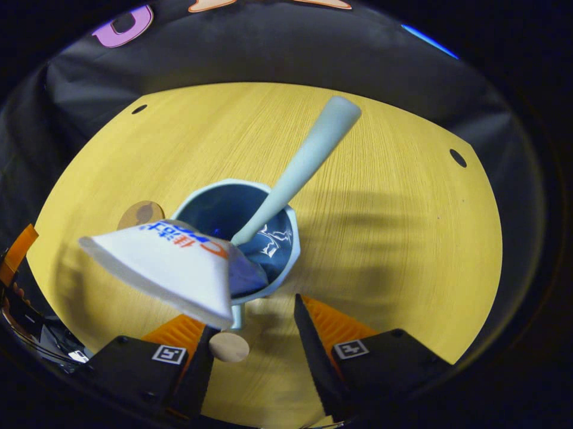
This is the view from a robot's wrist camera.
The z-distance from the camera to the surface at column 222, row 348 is 6 cm.
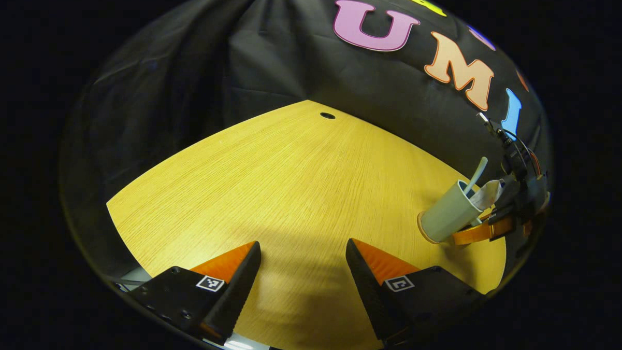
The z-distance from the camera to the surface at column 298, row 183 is 24 cm.
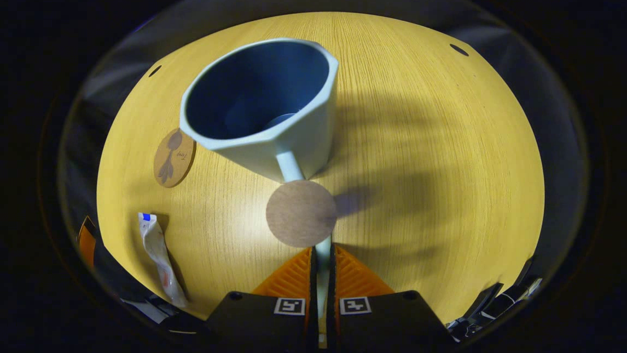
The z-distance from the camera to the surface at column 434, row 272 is 12 cm.
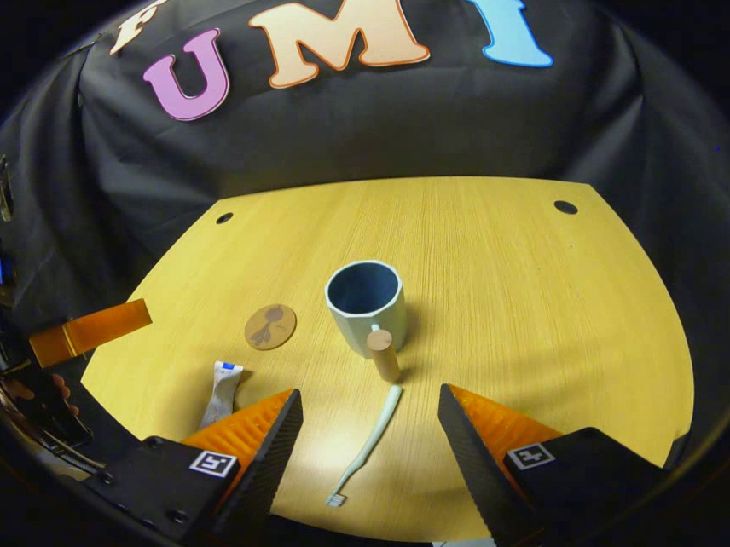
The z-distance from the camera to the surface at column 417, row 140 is 56 cm.
